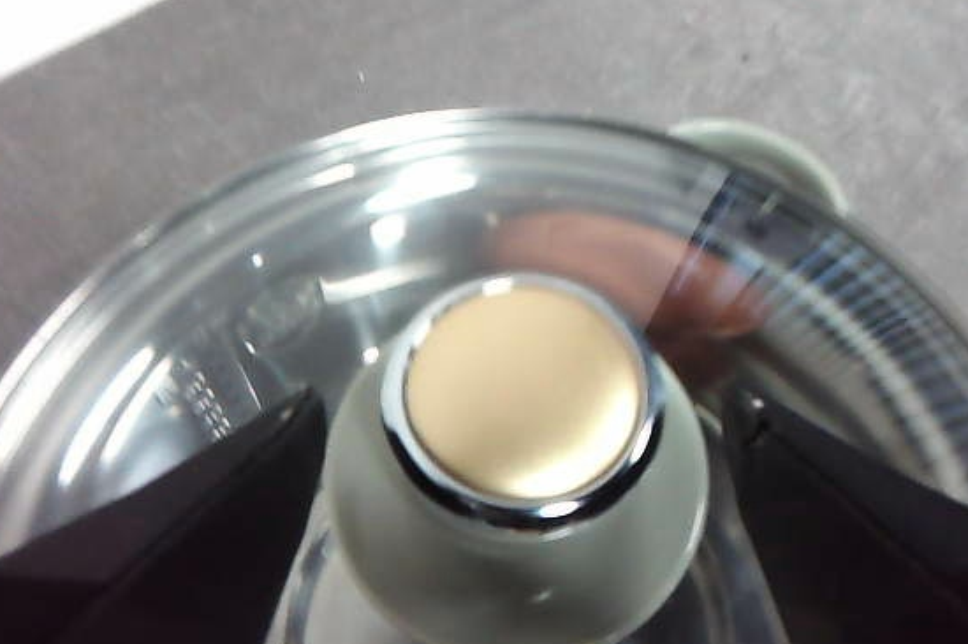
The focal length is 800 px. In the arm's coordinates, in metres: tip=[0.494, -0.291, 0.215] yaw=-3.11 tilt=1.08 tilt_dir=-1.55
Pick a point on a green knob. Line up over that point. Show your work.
Green knob: at (520, 468)
Where the gripper would land: (523, 410)
Error right in the picture ≈ 0.000 m
Error up in the picture ≈ -0.010 m
Picture right, in the arm's axes = (cos(yaw), sin(yaw)) = (cos(-3.11), sin(-3.11)) = (-1.000, -0.032)
Picture up, in the arm's axes = (-sin(yaw), cos(yaw)) = (0.032, -1.000)
Move = error right × picture right + error up × picture up = 0.000 × (-1.000, -0.032) + (-0.010) × (0.032, -1.000) = (0.000, 0.010) m
New position = tip + move = (0.494, -0.291) + (0.000, 0.010) = (0.494, -0.281) m
Distance to move = √(0.000² + 0.010²) = 0.010 m
Lined up already (within 0.02 m)? 0.010 < 0.02, so yes
